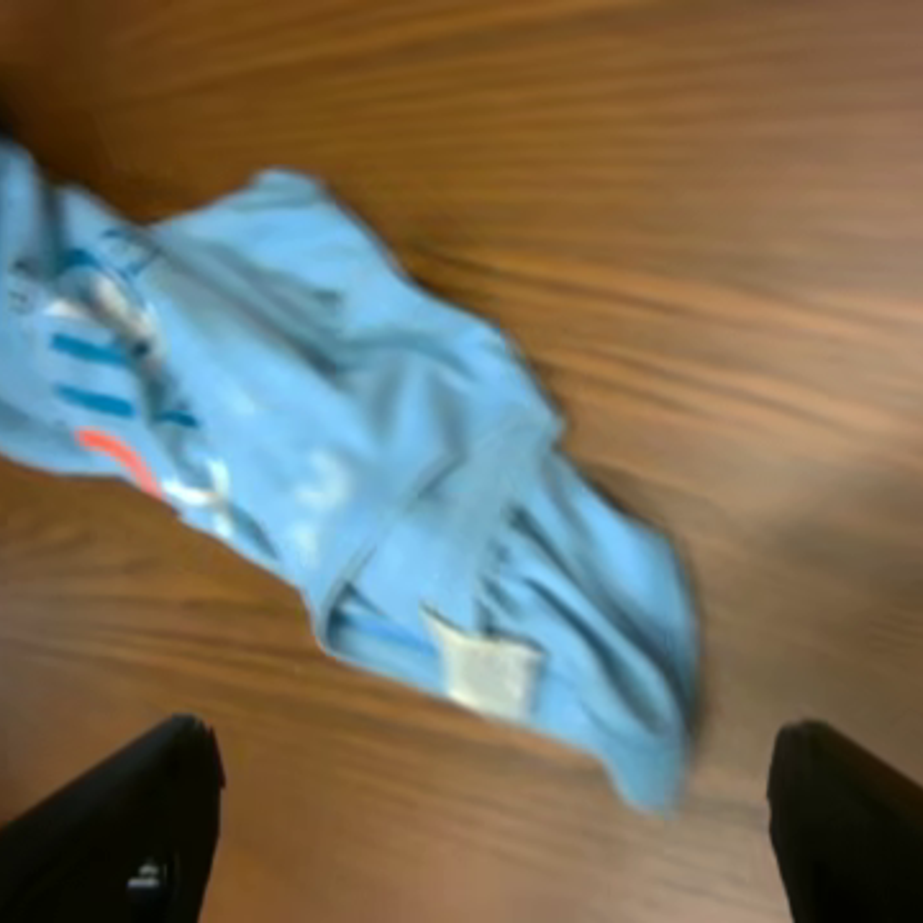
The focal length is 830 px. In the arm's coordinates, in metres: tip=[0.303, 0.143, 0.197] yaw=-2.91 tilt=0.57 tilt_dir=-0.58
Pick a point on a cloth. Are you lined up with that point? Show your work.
Cloth: pixel (211, 357)
Going straight down, the gripper lands at: (738, 547)
Offset right in the picture: about -0.194 m
Offset up in the picture: about 0.067 m
Picture right, in the arm's axes = (cos(yaw), sin(yaw)) = (cos(-2.91), sin(-2.91)) = (-0.973, -0.230)
Picture up, in the arm's axes = (-sin(yaw), cos(yaw)) = (0.230, -0.973)
Move = offset right * picture right + offset up * picture up = -0.194 * (-0.973, -0.230) + 0.067 * (0.230, -0.973) = (0.204, -0.021) m
New position = tip + move = (0.303, 0.143) + (0.204, -0.021) = (0.507, 0.122) m
Length of the move = sqrt(0.204^2 + (-0.021)^2) = 0.205 m
Lined up (within 0.02 m)? 0.205 >= 0.02, so no
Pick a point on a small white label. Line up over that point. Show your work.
Small white label: pixel (490, 665)
Going straight down, the gripper lands at: (738, 547)
Offset right in the picture: about -0.084 m
Offset up in the picture: about -0.046 m
Picture right, in the arm's axes = (cos(yaw), sin(yaw)) = (cos(-2.91), sin(-2.91)) = (-0.973, -0.230)
Picture up, in the arm's axes = (-sin(yaw), cos(yaw)) = (0.230, -0.973)
Move = offset right * picture right + offset up * picture up = -0.084 * (-0.973, -0.230) + (-0.046) * (0.230, -0.973) = (0.071, 0.064) m
New position = tip + move = (0.303, 0.143) + (0.071, 0.064) = (0.374, 0.207) m
Length of the move = sqrt(0.071^2 + 0.064^2) = 0.096 m
Lined up already (within 0.02 m)? 0.096 >= 0.02, so no
